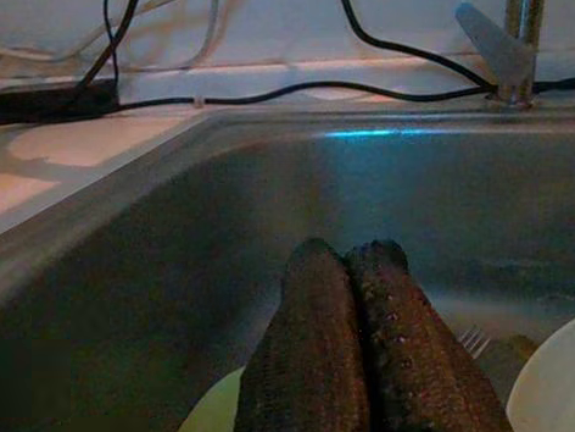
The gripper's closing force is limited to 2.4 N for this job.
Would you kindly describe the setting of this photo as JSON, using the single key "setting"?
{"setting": "a sink with dishes in it"}
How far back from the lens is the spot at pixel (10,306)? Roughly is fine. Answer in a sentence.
As far as I can tell, the spot at pixel (10,306) is 8 inches from the camera.
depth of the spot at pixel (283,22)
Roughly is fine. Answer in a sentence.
Seen from the camera, the spot at pixel (283,22) lies at a depth of 19 inches.
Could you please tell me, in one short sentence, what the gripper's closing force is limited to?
The gripper's closing force is limited to 2.4 N.
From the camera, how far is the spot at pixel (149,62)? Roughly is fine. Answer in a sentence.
The distance between the lens and the spot at pixel (149,62) is 21 inches.
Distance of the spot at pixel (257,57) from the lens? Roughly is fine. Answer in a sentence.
From where the picture was taken, the spot at pixel (257,57) is about 20 inches away.
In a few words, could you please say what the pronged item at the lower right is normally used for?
Eating or picking up food
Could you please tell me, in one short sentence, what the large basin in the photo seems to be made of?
It seems to be made of metal, probably stainless steel.
